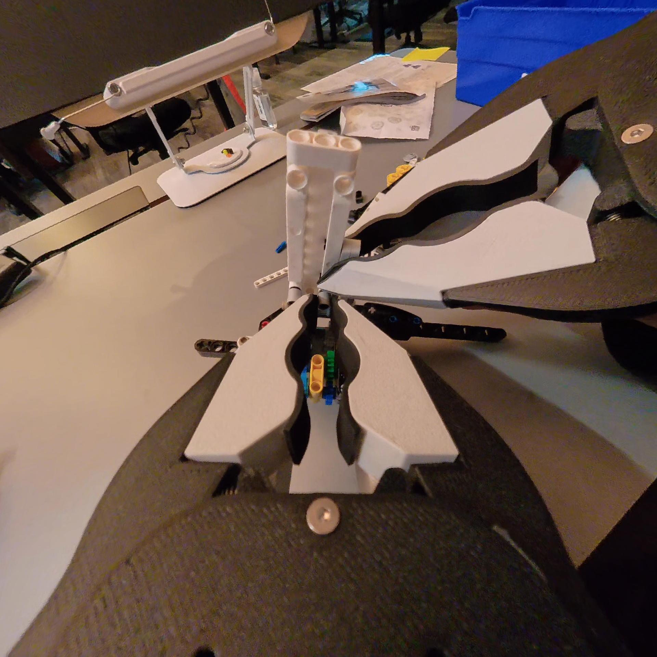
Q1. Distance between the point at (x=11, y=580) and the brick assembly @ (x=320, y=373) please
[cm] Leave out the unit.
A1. 24.0

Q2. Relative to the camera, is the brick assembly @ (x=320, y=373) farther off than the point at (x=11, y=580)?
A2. Nope

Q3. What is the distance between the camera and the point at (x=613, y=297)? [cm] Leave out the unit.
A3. 7.2

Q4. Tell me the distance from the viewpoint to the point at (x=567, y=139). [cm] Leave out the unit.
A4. 9.2

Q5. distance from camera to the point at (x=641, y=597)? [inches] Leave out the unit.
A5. 4.8

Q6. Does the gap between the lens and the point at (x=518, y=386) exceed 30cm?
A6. Nope

